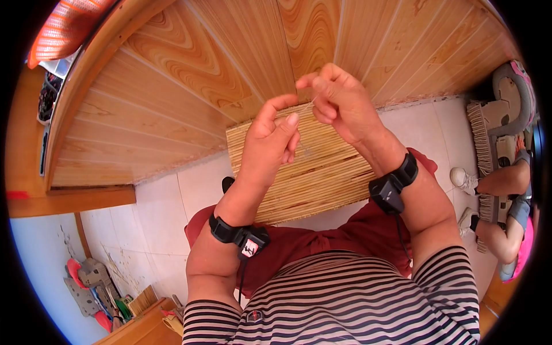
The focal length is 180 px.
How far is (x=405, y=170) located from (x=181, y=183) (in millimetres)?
992

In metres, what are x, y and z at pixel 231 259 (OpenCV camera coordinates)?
(-0.078, 0.169, 0.276)

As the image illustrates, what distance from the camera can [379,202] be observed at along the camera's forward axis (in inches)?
8.02

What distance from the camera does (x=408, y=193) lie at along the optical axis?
0.677ft

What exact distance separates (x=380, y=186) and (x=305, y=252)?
27.2 cm

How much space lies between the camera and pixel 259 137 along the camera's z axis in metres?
0.219

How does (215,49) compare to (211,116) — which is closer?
(215,49)

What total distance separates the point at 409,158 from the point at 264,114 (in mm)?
215

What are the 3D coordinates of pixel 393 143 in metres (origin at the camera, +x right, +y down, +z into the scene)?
(0.160, -0.029, 0.200)

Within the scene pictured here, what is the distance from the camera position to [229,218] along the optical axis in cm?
24.4

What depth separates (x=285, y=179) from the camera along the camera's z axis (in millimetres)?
504

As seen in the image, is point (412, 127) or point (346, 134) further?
point (412, 127)

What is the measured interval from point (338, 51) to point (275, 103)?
0.188m

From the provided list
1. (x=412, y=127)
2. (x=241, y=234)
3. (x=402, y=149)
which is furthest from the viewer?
(x=412, y=127)

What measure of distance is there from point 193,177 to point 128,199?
707 millimetres

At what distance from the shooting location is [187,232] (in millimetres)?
359

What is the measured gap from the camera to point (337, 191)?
47.1cm

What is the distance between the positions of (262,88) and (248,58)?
0.113m

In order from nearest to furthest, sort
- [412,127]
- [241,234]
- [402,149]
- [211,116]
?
[402,149] < [241,234] < [211,116] < [412,127]

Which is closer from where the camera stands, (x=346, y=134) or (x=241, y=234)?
(x=346, y=134)

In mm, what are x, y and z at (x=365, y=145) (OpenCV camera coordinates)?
(123, -26, 218)

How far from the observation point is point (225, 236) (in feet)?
0.821

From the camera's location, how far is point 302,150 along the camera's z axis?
502 millimetres
